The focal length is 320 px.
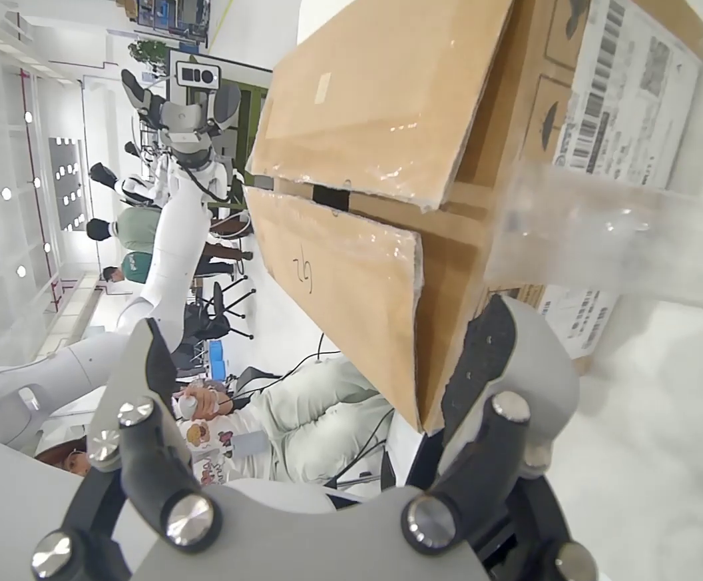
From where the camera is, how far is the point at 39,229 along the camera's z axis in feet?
16.999

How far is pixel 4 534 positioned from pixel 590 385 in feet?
1.770

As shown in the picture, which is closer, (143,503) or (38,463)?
(143,503)

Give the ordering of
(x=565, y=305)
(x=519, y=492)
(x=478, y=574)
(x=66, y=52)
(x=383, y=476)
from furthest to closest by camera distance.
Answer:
(x=66, y=52)
(x=383, y=476)
(x=565, y=305)
(x=519, y=492)
(x=478, y=574)

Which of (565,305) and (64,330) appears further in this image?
(64,330)

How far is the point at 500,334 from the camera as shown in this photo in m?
0.091

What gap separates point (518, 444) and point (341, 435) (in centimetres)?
88.7

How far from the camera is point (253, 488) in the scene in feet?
1.404

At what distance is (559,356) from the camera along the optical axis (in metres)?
0.083

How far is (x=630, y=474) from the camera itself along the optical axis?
0.227 meters

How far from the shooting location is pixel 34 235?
5.110m

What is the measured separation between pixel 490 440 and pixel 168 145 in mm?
546

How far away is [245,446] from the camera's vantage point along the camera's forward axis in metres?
0.970

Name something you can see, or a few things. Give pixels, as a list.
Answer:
- box (376, 95)

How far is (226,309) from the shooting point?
11.211 feet

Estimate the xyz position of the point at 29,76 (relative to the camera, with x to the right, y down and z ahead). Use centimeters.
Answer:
(-554.6, -373.0, 468.3)

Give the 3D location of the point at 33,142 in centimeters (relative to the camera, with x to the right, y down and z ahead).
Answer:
(-559.9, -264.2, 489.3)

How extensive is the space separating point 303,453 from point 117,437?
37.39 inches
